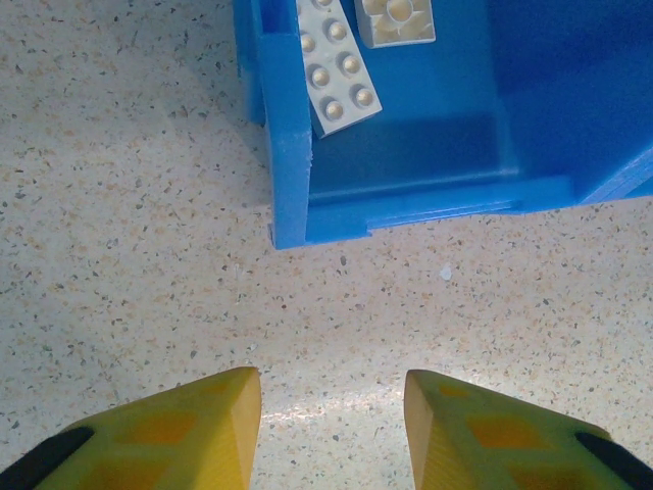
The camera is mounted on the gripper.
the blue tray @ (291, 153) horizontal side vs hand: left
